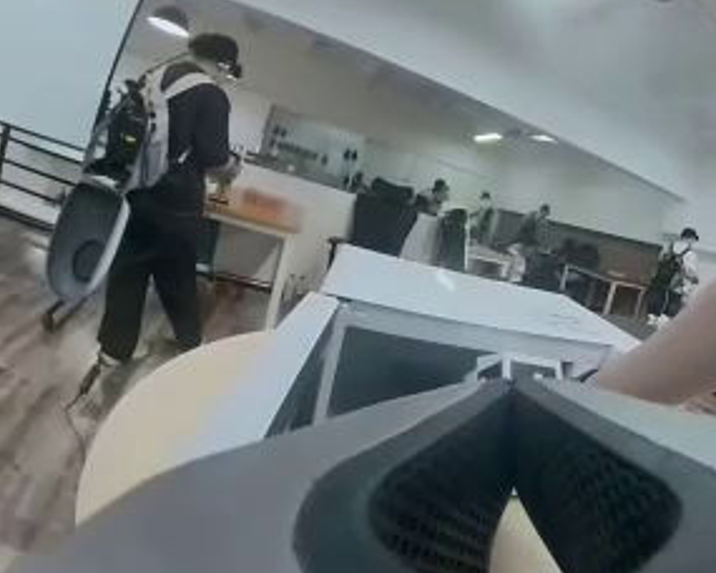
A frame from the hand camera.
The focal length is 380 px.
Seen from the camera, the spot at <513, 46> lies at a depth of 121 inches.
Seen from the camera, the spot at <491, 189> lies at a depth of 264 inches.
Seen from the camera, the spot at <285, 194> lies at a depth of 124 inches.
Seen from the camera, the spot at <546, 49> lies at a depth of 122 inches.
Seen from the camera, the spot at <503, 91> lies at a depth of 125 inches.
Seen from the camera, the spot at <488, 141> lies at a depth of 252 inches.
